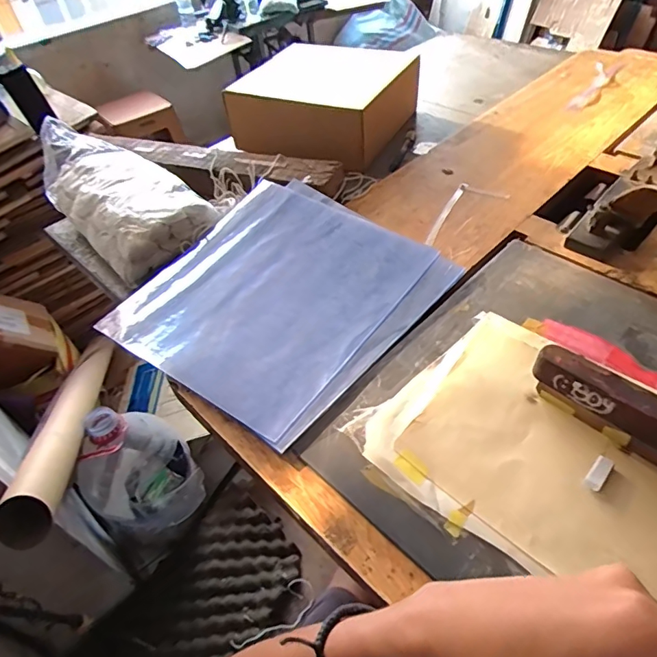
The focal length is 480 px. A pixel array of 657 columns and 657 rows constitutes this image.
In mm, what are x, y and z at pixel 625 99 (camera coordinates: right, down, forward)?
(536, -412, 861)

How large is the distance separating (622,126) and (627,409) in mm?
638

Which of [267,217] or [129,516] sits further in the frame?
[129,516]

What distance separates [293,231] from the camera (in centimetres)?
62.3

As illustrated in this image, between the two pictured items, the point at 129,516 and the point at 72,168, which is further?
the point at 129,516

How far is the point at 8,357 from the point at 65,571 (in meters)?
0.589

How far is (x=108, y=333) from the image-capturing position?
1.820 feet

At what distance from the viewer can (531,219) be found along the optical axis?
0.641m

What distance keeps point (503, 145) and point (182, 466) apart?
3.349ft

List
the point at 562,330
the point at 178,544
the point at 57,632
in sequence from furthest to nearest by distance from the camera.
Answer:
the point at 178,544
the point at 57,632
the point at 562,330

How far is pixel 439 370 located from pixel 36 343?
1.239 meters

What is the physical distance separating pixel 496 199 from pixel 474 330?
0.883ft

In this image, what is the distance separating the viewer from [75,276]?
62.53 inches

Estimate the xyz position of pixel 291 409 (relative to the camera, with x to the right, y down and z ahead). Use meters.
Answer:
(-0.035, 0.078, 0.456)

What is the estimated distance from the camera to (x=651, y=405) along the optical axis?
360 mm

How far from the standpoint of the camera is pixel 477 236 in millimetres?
625

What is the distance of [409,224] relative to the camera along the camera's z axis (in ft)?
2.167

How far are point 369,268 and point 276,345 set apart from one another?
144 millimetres

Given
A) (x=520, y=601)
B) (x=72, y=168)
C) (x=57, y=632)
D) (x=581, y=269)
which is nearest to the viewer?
(x=520, y=601)

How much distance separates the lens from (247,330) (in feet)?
1.743

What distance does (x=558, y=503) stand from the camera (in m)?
0.375

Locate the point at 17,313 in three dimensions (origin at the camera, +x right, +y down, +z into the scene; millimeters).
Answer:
(-851, -42, 1308)

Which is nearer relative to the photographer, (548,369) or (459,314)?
(548,369)
